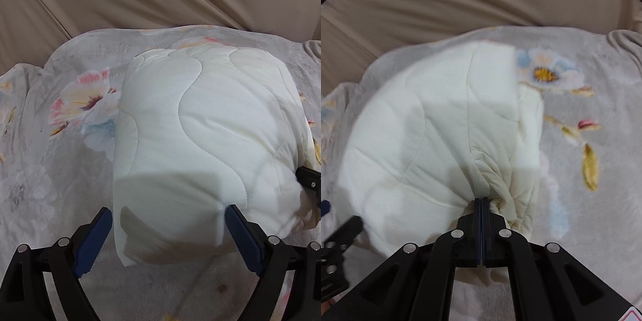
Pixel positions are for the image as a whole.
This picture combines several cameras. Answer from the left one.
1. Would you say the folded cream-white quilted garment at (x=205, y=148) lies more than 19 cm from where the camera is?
No.
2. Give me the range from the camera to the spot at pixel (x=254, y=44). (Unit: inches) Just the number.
13.5
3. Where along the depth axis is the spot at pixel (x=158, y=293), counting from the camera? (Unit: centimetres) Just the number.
14.9
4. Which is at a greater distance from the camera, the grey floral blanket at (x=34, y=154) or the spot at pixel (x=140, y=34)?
spot at pixel (x=140, y=34)
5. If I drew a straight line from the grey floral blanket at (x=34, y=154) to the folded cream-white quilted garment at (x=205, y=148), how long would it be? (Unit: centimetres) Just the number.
34.8
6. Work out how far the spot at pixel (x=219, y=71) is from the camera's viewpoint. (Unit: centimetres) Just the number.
13.5
